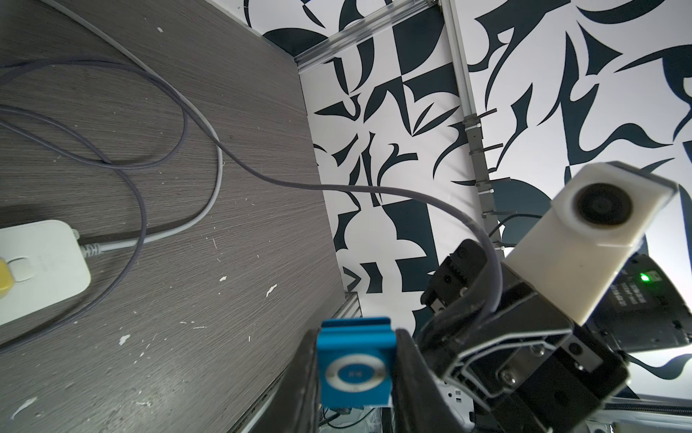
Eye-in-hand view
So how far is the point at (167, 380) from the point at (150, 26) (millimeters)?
~480 mm
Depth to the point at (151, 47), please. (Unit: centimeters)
Somewhere near 36.6 cm.
